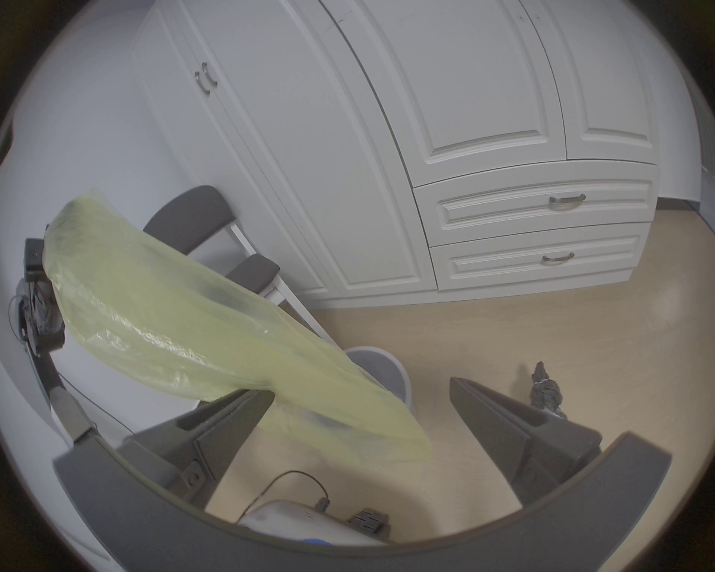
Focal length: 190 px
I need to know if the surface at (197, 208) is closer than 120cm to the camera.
yes
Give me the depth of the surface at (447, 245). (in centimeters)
approx. 52.3cm
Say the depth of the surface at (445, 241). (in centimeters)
approx. 51.5cm
